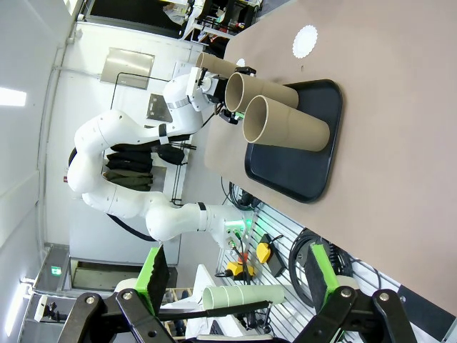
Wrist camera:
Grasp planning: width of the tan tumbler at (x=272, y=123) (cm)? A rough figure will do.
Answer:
7
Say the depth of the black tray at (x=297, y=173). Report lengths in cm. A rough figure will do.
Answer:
57
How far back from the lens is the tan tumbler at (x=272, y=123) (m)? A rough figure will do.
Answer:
0.41
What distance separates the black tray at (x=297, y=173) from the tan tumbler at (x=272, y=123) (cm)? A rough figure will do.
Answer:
19
